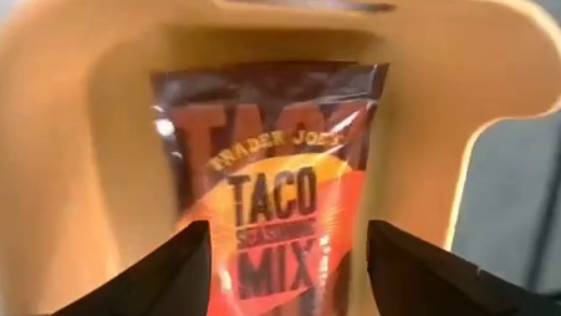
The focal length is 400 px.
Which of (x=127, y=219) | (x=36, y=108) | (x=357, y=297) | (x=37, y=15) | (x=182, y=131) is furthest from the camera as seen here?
(x=357, y=297)

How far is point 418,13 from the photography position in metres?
0.110

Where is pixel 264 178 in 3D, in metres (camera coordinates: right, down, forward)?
(-0.006, 0.007, 0.141)

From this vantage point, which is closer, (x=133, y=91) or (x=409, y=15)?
(x=409, y=15)

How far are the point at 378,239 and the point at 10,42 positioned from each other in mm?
87

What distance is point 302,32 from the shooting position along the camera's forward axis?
0.452ft

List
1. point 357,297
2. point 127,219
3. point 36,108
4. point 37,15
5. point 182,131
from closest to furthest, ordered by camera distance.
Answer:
1. point 37,15
2. point 36,108
3. point 182,131
4. point 127,219
5. point 357,297

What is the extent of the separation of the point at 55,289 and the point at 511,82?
146 millimetres

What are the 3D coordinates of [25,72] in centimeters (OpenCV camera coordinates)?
(-5.5, -1.8, 8.3)

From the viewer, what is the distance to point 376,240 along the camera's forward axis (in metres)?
0.100

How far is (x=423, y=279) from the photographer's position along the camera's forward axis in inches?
3.08

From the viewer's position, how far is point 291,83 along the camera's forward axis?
13.9cm

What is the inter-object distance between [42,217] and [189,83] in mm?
59

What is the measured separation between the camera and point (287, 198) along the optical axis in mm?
145

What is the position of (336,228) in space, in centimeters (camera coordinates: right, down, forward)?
(2.1, 2.7, 15.9)

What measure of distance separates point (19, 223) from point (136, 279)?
4.2 centimetres

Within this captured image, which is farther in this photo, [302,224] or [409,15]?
[302,224]

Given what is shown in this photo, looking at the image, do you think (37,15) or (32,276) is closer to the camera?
(37,15)

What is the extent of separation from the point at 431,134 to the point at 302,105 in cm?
5.2

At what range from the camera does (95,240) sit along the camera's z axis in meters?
0.147

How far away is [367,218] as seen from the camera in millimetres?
189

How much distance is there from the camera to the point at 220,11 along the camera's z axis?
0.108 metres

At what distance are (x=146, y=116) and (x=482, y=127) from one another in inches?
4.54
